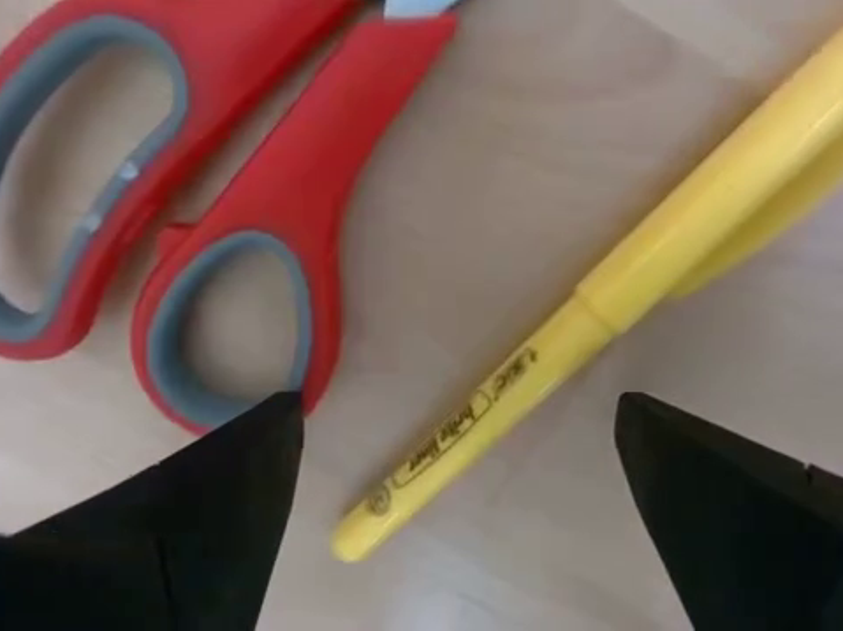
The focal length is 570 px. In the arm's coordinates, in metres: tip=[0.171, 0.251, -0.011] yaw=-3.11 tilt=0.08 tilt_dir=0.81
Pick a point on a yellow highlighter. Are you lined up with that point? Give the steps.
Yellow highlighter: at (629, 297)
Spot straight below the gripper: (457, 414)
Gap right in the image ≈ 0.026 m
Gap up in the image ≈ 0.028 m
Image right, in the arm's axes = (cos(yaw), sin(yaw)) = (cos(-3.11), sin(-3.11)) = (-1.000, -0.032)
Image up, in the arm's axes = (-sin(yaw), cos(yaw)) = (0.032, -1.000)
Move = gap right × image right + gap up × image up = 0.026 × (-1.000, -0.032) + 0.028 × (0.032, -1.000) = (-0.025, -0.029) m
Goal = tip + move = (0.171, 0.251) + (-0.025, -0.029) = (0.146, 0.222) m
Distance to move = √((-0.025)² + (-0.029)²) = 0.038 m
Lined up (within 0.02 m)? 0.038 ≥ 0.02, so no
